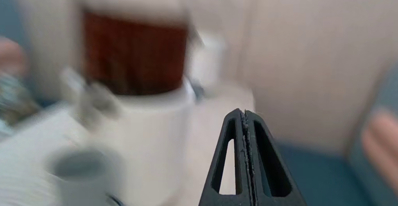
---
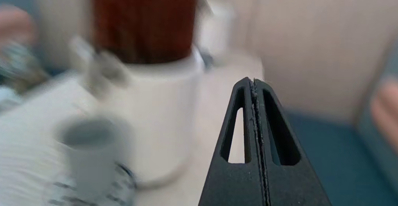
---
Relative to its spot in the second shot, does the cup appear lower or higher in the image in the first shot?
lower
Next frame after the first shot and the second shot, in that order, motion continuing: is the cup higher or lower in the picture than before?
higher
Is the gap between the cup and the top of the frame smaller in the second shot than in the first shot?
yes
